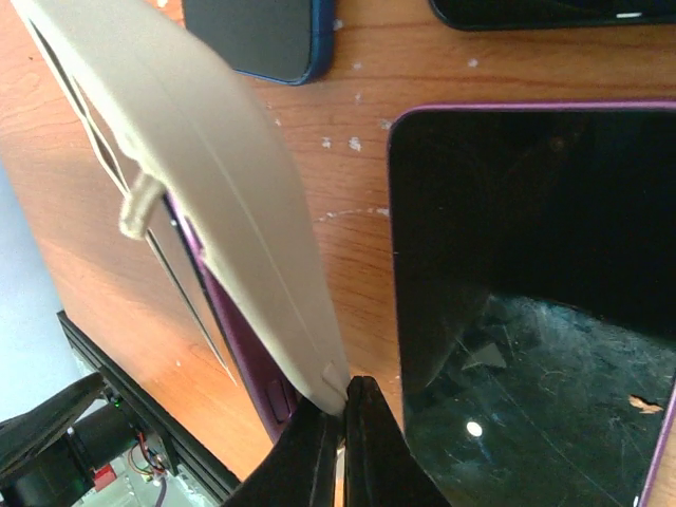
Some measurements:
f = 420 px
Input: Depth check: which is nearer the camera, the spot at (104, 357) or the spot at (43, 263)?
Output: spot at (104, 357)
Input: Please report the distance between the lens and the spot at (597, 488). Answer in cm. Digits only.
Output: 8.0
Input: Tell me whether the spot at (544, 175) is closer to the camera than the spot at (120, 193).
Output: yes
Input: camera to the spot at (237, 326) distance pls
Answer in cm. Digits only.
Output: 7.8
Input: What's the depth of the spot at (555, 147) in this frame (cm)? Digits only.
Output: 8.2
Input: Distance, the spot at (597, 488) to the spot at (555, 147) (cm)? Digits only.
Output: 6.8
